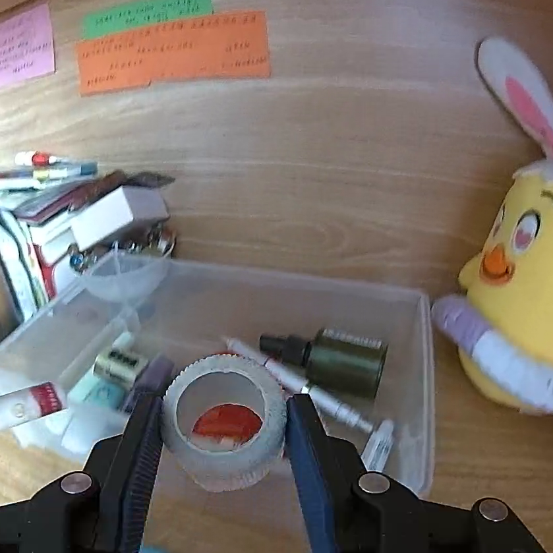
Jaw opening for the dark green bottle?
Approximately 39 millimetres.
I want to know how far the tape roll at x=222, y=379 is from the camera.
Approximately 124 millimetres.
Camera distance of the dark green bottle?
Approximately 265 millimetres.
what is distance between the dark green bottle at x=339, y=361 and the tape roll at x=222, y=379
Approximately 163 millimetres.
